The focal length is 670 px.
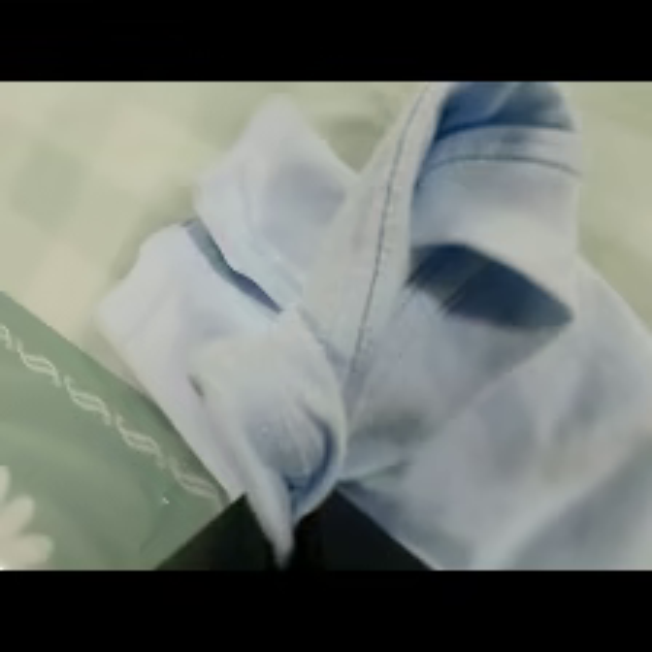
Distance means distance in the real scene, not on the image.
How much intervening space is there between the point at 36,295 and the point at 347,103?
6.97 inches

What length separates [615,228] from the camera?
0.250m

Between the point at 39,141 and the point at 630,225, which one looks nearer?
the point at 630,225

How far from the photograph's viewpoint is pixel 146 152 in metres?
0.324

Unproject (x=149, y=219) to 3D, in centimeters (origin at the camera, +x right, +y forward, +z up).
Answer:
(-6.4, 31.9, 6.8)

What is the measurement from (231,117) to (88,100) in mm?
84

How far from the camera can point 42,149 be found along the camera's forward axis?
348 mm

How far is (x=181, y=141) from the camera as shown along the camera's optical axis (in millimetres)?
317

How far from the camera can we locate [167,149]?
0.320 m

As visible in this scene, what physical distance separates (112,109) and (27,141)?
0.053 meters

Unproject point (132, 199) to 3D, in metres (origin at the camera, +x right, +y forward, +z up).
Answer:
(-0.073, 0.324, 0.079)

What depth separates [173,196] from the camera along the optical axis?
31.5cm

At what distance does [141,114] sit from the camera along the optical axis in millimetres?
328

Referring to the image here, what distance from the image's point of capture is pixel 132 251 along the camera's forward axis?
0.320m

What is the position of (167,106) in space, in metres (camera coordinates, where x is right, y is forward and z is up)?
(-0.056, 0.323, 0.124)

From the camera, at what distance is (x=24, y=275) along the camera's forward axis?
340mm

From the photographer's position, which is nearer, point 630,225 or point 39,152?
point 630,225

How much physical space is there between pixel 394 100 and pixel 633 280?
0.119m

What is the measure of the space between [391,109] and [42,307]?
0.191m

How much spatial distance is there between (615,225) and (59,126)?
0.267 meters

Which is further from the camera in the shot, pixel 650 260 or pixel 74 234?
pixel 74 234
